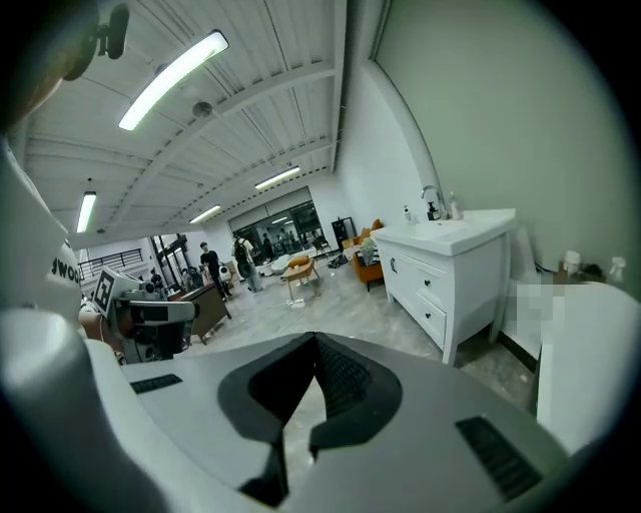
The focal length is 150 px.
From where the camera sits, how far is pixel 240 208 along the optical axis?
15.121 feet

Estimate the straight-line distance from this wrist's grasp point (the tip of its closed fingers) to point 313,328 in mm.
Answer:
1648

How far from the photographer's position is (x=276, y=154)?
10.024 feet

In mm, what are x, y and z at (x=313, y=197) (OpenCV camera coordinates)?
(-154, -1915, 4608)

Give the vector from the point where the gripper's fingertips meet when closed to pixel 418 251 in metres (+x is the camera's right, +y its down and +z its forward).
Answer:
(0.539, -0.086, 0.618)

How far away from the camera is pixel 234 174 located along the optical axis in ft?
10.349

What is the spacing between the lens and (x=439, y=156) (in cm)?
91.7

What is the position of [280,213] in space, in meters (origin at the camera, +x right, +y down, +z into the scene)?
(-1.213, -1.414, 4.655)

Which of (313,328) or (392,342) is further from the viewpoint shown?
(313,328)

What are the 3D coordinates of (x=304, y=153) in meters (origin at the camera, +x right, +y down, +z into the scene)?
(-0.321, -2.422, 3.094)

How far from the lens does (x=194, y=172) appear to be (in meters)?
2.247

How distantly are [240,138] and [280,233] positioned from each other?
118.80 inches

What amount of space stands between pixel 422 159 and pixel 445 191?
346 millimetres

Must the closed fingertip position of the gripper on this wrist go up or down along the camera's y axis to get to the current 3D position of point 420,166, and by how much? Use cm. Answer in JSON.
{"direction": "up", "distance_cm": 85.2}

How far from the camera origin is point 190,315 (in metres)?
0.164

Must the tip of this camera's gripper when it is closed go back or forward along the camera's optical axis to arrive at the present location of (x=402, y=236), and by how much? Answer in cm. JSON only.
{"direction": "forward", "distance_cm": 69.2}

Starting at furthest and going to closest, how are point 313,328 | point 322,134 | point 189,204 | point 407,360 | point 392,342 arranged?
point 189,204 → point 322,134 → point 313,328 → point 392,342 → point 407,360

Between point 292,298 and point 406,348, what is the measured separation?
1965mm

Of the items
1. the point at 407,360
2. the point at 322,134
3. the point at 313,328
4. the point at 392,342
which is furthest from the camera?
the point at 322,134

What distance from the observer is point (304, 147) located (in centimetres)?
304.9

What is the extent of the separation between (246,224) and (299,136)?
10.537ft

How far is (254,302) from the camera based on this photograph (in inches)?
116.93

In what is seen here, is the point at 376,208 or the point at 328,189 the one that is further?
the point at 328,189

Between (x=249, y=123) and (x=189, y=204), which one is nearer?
(x=249, y=123)

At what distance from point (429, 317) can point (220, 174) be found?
4238mm

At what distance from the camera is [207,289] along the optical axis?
2180 mm

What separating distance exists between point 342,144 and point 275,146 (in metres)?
1.431
